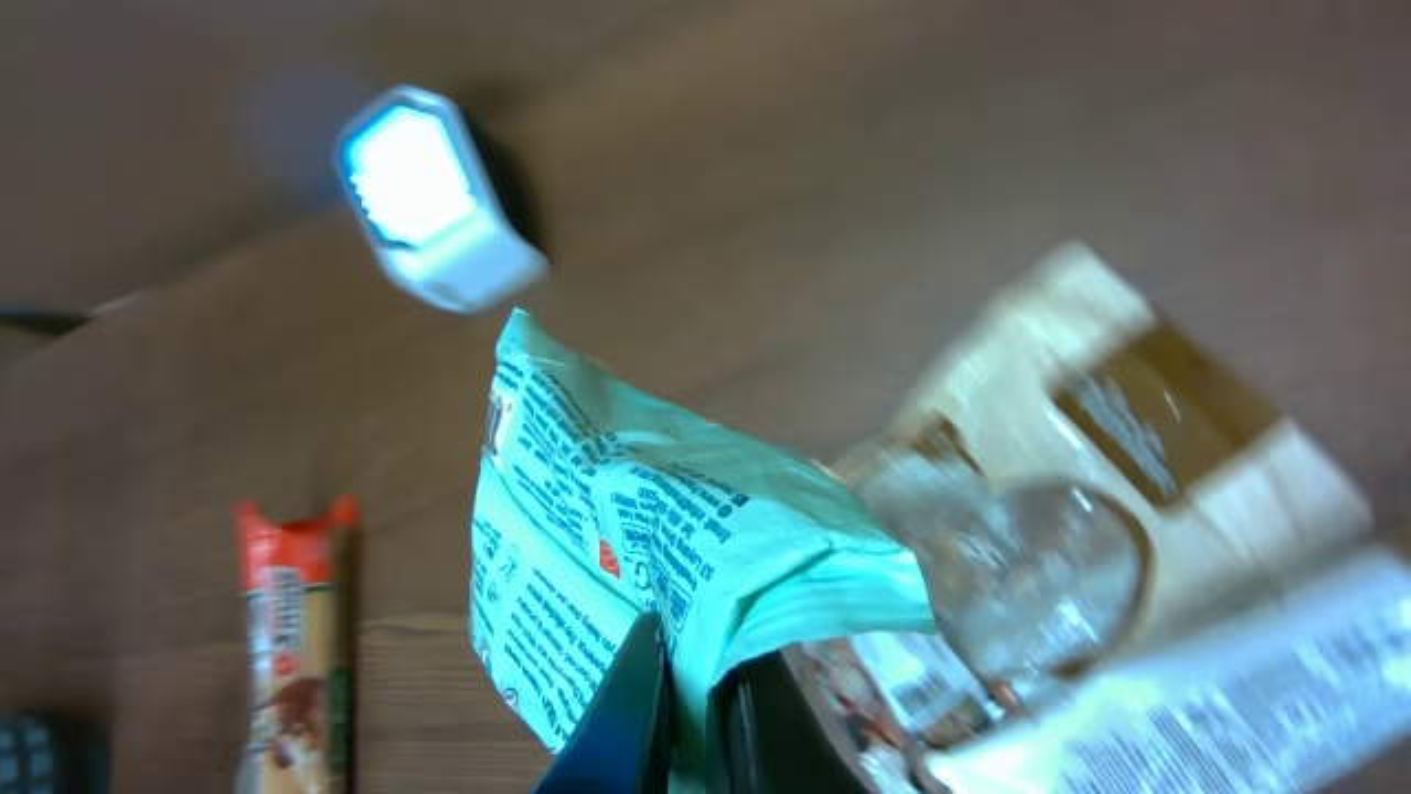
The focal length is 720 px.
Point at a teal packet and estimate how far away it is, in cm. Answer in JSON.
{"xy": [649, 510], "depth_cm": 9.6}
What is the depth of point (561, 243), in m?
0.508
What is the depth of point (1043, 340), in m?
0.326
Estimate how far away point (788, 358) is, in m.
0.411
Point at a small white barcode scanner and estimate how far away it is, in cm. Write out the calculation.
Location: (457, 256)
Edge pixels: (373, 105), (488, 306)
Span in the image = sqrt((488 - 373)**2 + (306 - 105)**2) = 232 px
True span ~ 15.3 cm
Distance = focal length * true span / span in the image = 720 * 15.3 / 232 = 47.5 cm
